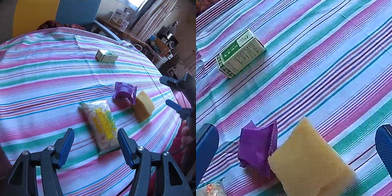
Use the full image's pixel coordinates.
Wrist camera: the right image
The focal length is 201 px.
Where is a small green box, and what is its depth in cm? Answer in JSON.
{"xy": [240, 53], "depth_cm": 27.8}
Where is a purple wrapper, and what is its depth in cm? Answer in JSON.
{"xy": [257, 147], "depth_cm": 17.8}
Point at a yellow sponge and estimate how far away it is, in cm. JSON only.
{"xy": [310, 169], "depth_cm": 14.3}
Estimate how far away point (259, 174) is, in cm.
19.5
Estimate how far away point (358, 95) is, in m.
0.200
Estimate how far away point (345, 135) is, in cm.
18.3
